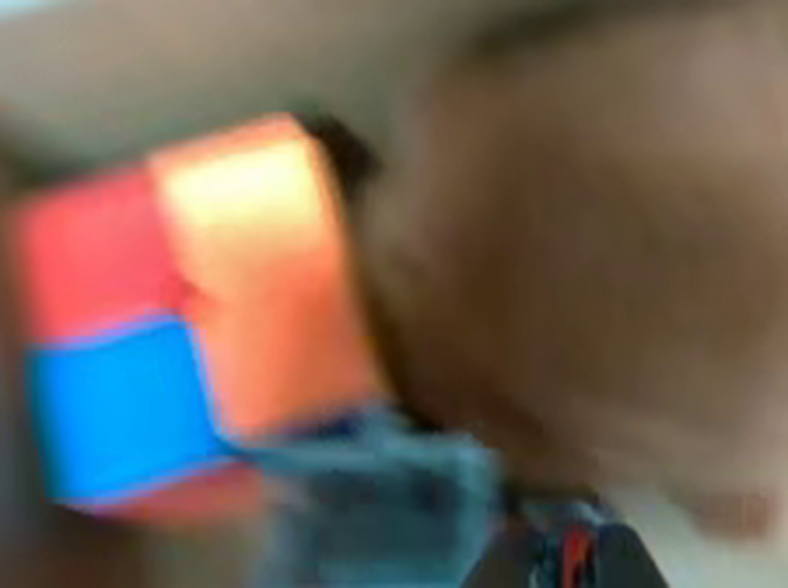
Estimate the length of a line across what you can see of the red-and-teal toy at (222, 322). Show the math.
True size ≈ 5.1 cm
Endpoints: (34, 363), (356, 294)
Size in the image = √((356 − 34)² + (363 − 294)²) = 329 px
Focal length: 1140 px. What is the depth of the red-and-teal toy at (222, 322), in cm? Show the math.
Depth = focal length × true size / size in the image = 1140 × 5.1 / 329 = 17.7 cm
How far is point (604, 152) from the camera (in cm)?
14.7
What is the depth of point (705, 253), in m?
0.143
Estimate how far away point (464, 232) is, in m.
0.156
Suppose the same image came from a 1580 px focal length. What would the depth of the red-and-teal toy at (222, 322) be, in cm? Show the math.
Depth = focal length × true size / size in the image = 1580 × 5.1 / 329 = 24.5 cm
